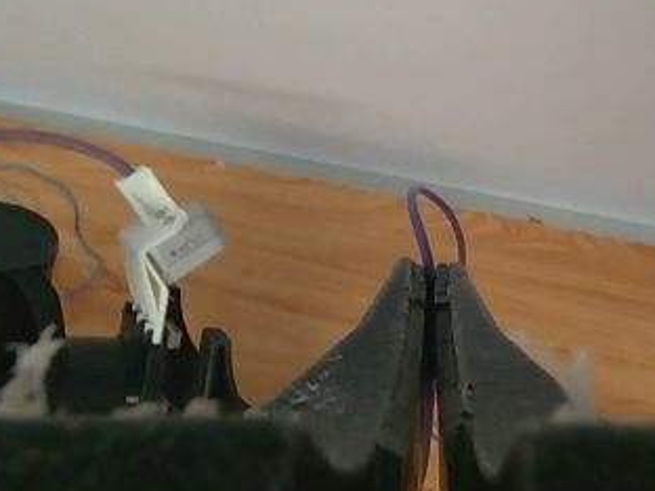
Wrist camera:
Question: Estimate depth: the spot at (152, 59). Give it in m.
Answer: ~0.695 m.

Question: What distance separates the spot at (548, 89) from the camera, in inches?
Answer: ~21.0 in.

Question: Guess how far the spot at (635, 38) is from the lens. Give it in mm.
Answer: ~468 mm.

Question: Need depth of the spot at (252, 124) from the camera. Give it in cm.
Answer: ~71.4 cm.

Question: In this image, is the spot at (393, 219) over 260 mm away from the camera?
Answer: Yep.

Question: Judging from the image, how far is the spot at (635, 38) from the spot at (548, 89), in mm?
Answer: ~77 mm.

